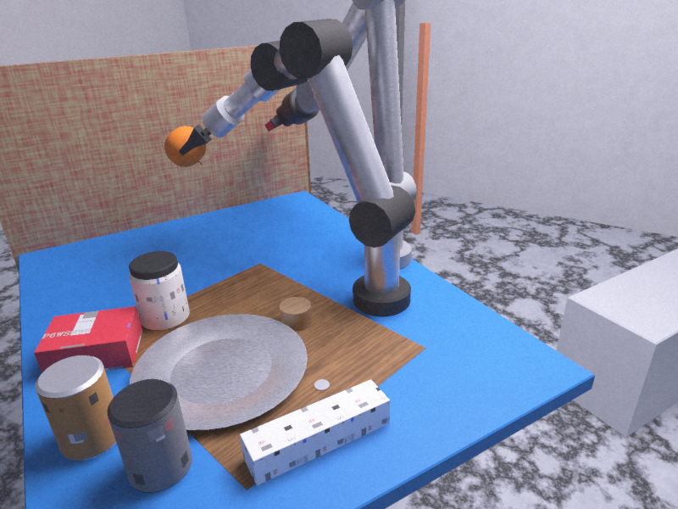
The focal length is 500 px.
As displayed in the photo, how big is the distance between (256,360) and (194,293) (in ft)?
0.840

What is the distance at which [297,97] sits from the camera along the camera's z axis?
1.043 m

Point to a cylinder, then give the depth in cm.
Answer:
[296,313], 82.4 cm

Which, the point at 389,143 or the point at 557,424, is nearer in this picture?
the point at 389,143

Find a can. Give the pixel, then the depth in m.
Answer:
(151, 434), 0.533 m

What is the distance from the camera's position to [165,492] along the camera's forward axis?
1.883 ft

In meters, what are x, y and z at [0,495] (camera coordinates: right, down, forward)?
(-0.997, 0.708, 1.473)

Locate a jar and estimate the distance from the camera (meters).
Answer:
(158,290), 0.812 meters

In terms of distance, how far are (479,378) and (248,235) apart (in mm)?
660

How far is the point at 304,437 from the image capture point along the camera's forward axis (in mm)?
585

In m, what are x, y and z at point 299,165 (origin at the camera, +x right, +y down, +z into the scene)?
(-0.110, -0.251, 1.402)

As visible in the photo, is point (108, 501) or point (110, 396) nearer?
point (108, 501)

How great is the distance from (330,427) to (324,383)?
0.126 meters

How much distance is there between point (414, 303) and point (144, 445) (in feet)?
1.706

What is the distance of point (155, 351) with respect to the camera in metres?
0.782

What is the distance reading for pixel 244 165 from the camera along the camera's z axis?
1.319 metres

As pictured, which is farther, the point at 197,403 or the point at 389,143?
the point at 389,143

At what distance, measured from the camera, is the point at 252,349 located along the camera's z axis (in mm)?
793

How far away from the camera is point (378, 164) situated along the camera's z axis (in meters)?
0.798

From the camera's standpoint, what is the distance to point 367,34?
2.849 feet
